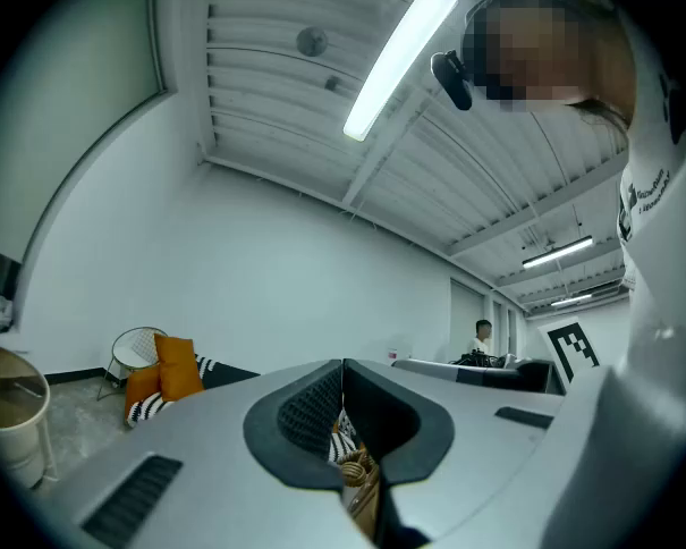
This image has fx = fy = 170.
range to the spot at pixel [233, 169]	1.91 metres
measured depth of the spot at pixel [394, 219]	2.38 metres
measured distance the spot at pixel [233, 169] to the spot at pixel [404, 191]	2.30 metres
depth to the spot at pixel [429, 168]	1.60 metres
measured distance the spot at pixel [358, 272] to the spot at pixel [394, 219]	0.97 metres
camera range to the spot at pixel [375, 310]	2.12 metres
